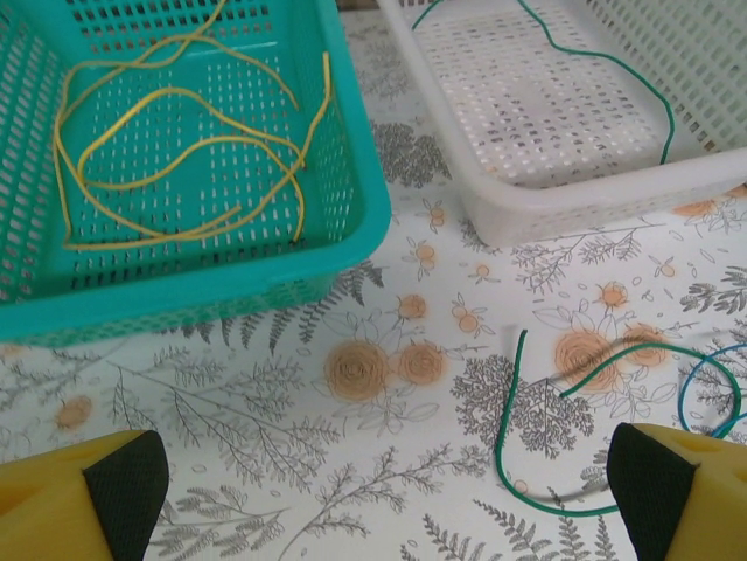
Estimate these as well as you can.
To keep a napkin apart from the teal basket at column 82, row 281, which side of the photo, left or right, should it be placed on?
right
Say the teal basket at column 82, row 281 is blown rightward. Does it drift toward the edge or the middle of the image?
the middle
